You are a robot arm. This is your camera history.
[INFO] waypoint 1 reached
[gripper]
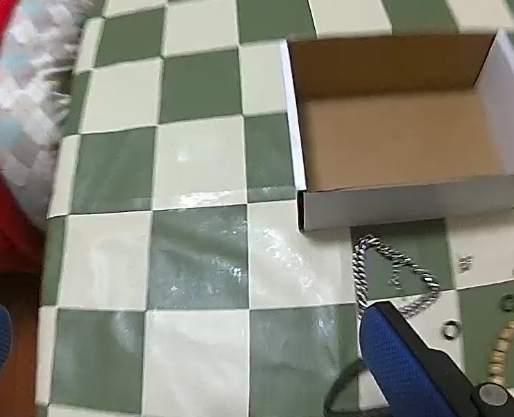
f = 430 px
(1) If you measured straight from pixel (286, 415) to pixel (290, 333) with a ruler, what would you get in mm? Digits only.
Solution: 58
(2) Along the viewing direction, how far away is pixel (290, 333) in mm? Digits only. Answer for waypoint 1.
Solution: 289
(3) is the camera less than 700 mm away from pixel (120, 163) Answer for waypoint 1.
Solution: yes
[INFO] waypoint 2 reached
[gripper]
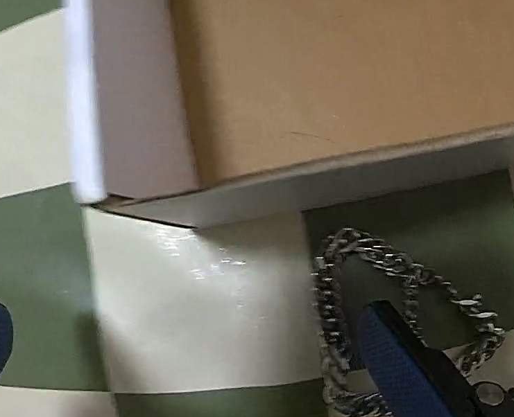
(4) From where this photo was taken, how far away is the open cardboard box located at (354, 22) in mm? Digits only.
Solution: 140
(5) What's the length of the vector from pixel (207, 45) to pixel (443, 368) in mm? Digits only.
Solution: 128
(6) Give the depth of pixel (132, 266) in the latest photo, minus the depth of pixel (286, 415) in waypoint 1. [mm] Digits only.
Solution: -125
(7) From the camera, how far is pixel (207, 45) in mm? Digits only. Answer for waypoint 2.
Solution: 146
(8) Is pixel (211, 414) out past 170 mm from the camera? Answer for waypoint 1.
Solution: yes
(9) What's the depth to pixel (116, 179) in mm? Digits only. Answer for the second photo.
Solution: 76
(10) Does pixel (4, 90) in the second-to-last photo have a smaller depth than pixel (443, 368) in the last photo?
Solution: no
